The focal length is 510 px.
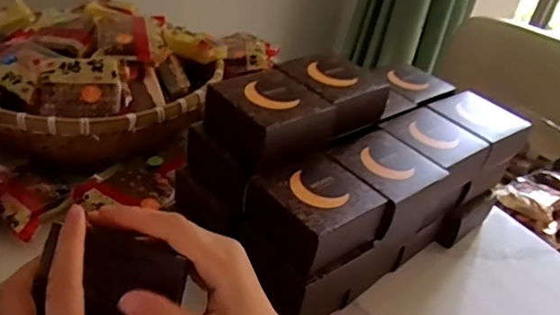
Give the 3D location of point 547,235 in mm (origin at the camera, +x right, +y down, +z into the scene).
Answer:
(392, 114, 785)

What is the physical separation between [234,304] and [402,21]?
1.298 meters

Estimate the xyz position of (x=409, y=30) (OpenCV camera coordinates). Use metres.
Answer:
(0.361, -0.359, 1.458)

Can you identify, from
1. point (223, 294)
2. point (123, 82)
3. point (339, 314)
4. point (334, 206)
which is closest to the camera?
point (223, 294)

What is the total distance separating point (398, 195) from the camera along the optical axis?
448 millimetres

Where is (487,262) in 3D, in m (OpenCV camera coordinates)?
(0.232, 0.118, 0.595)

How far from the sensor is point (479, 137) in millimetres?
551

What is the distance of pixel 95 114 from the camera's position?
52.6 cm

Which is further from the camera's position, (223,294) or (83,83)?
(83,83)

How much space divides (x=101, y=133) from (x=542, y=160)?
772mm

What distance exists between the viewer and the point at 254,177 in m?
0.431

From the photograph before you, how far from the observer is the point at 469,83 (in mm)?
1065

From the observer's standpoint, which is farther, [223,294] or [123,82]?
[123,82]

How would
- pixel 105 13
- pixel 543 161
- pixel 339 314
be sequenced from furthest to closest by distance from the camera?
1. pixel 543 161
2. pixel 105 13
3. pixel 339 314

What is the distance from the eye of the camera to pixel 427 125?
1.812ft

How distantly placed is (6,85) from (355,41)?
1242mm

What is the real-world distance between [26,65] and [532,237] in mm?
622

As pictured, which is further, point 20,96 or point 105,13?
point 105,13

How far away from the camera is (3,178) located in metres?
0.495

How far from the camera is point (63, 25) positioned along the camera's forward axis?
606 mm

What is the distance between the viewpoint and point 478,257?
60.4 cm

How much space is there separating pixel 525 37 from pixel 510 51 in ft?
0.121

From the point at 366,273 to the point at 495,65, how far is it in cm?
68.3
